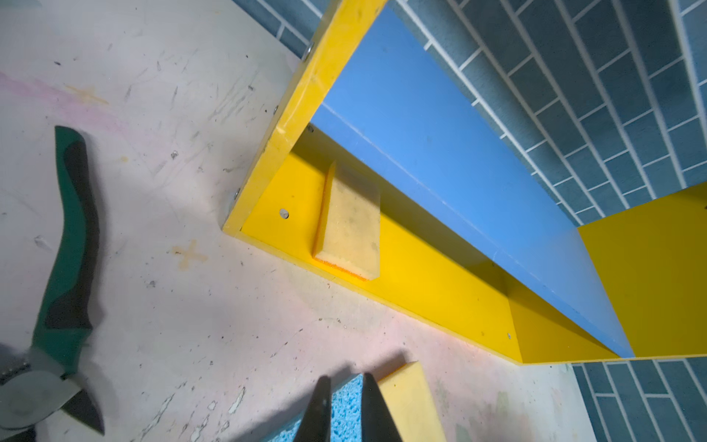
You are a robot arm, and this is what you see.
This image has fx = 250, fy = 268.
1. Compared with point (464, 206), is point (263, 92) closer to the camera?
no
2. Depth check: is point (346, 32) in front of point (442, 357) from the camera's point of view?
yes
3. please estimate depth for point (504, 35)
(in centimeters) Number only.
34.8
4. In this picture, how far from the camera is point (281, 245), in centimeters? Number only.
22.4
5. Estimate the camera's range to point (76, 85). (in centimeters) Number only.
18.7
